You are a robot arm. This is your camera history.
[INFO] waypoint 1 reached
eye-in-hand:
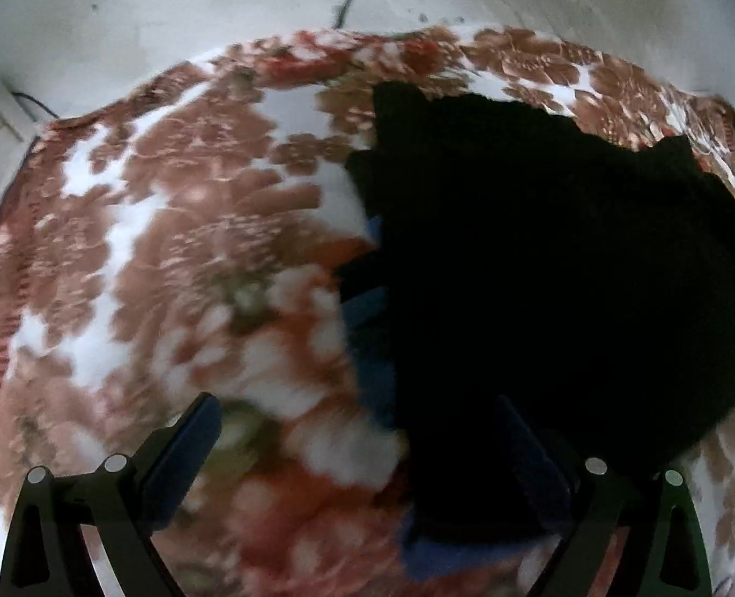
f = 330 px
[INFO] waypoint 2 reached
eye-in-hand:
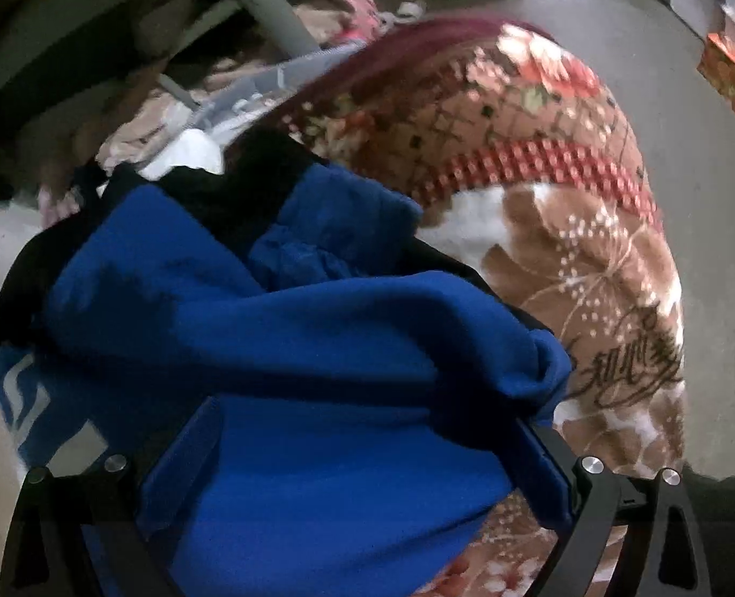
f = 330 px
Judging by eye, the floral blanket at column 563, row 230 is 9.2 in from the camera.
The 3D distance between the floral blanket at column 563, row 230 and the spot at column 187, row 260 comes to 10.4 in.
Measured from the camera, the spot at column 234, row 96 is 16.8 in away.
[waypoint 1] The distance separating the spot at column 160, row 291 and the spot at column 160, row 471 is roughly 7.8 in.
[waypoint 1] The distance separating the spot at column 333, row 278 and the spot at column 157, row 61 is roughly 22.9 in.
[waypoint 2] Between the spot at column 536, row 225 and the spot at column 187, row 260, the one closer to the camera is the spot at column 187, row 260.
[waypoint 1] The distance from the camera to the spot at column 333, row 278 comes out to 8.7 in.
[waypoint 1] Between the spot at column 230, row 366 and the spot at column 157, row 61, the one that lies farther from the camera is the spot at column 157, row 61.
